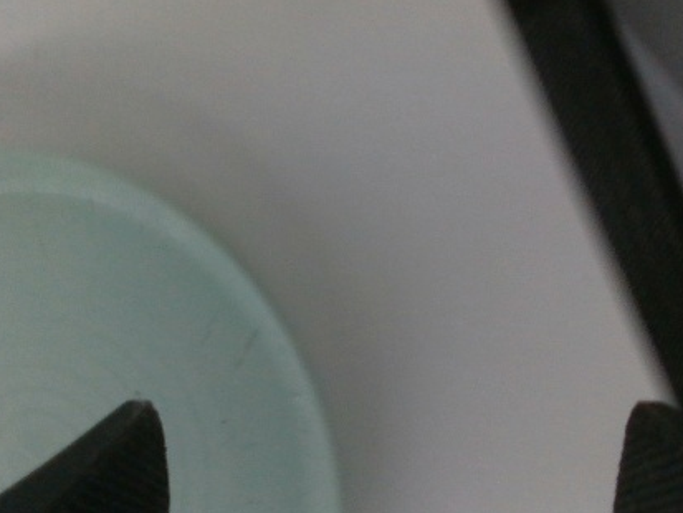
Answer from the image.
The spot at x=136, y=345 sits 8 inches from the camera.
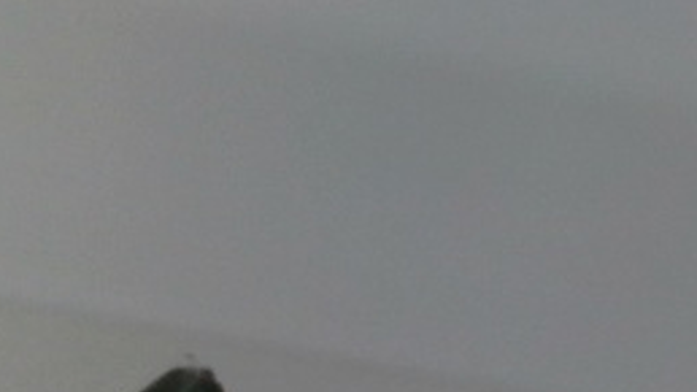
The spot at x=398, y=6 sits 24 inches from the camera.
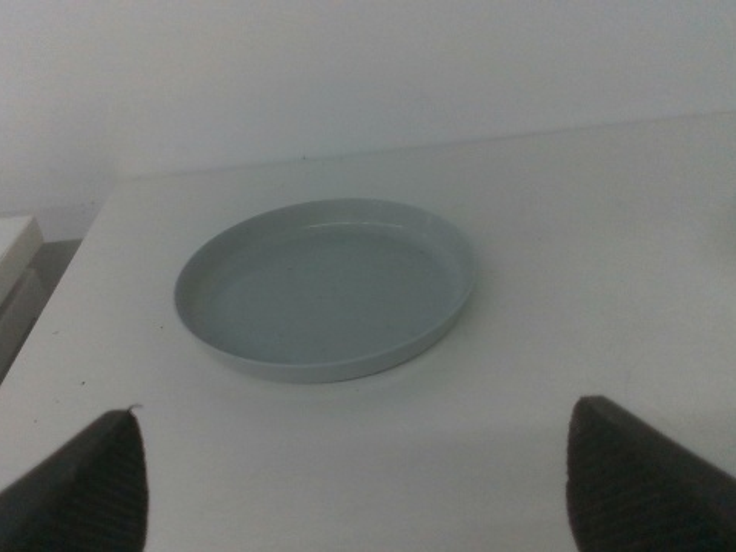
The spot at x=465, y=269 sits 17 inches from the camera.
